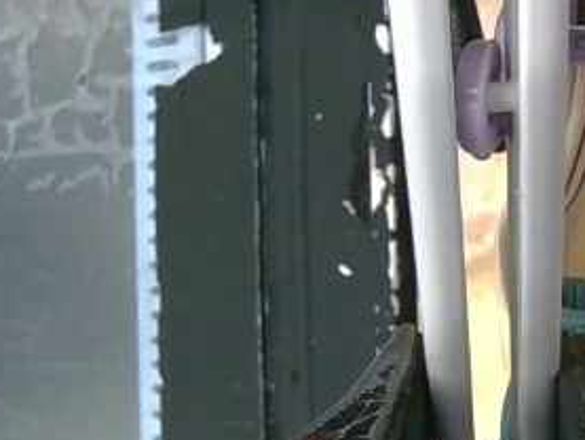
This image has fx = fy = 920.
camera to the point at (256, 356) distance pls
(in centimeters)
I'd say 39.8 cm.
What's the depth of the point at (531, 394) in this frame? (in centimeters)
Close to 12.0 cm.
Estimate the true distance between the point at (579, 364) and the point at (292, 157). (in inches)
Around 11.0 in.
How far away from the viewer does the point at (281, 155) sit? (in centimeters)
The depth is 39.6 cm.
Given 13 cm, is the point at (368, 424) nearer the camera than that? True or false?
True.
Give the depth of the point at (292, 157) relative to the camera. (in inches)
15.5 in.
